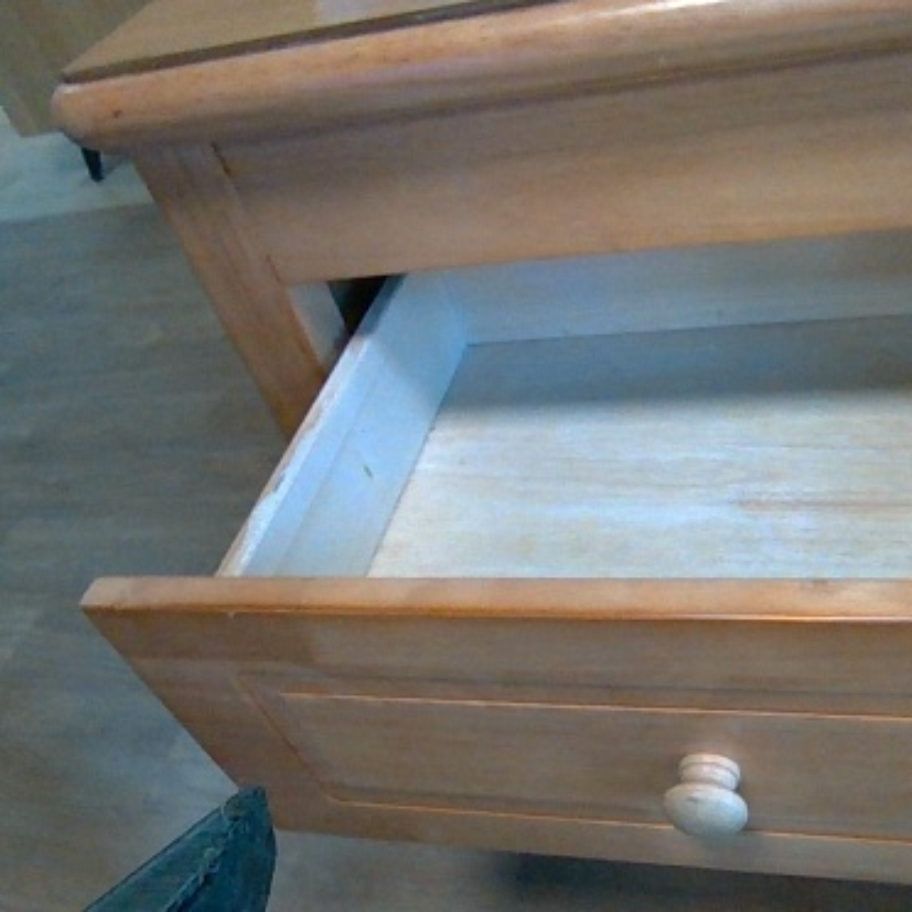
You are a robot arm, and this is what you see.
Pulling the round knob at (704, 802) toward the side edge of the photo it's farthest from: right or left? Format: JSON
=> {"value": "left"}
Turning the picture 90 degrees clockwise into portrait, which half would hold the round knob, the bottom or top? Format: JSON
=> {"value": "bottom"}
